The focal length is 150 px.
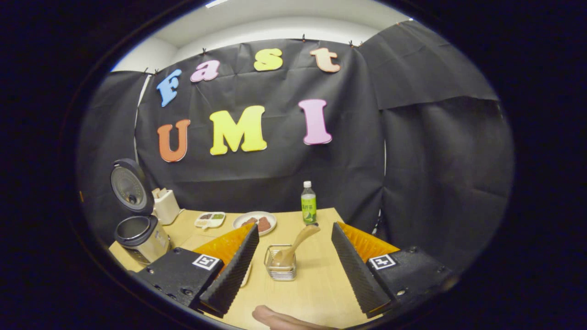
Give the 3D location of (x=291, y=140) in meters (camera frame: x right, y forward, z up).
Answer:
(-0.008, 0.804, 0.169)

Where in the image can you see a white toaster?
(166, 206)

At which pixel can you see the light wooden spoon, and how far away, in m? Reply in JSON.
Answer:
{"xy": [295, 247], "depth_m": 0.306}

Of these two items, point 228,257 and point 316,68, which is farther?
point 316,68

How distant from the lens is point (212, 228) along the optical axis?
560mm

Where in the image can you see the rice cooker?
(140, 236)

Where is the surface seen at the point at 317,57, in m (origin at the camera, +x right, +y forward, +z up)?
(0.161, 0.722, 0.847)

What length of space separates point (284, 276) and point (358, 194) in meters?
0.74

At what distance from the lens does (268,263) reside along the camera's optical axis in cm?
29.2

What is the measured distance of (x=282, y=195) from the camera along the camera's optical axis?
854 mm

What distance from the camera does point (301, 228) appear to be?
22.76 inches

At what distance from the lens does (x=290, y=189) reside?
85.2 cm

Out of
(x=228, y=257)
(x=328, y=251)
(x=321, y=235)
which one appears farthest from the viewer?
(x=321, y=235)

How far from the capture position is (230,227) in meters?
0.59

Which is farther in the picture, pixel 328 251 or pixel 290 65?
pixel 290 65

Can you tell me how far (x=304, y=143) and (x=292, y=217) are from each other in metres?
0.45

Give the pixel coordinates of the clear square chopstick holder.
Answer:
[279, 271]

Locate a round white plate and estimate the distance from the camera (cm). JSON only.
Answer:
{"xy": [258, 215], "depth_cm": 68.2}

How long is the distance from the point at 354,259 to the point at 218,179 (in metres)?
0.88

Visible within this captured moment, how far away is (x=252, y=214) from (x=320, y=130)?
620 mm

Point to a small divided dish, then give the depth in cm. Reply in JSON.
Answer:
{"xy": [210, 220], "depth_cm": 61.4}

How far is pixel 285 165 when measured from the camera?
2.690ft

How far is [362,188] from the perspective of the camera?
33.84 inches
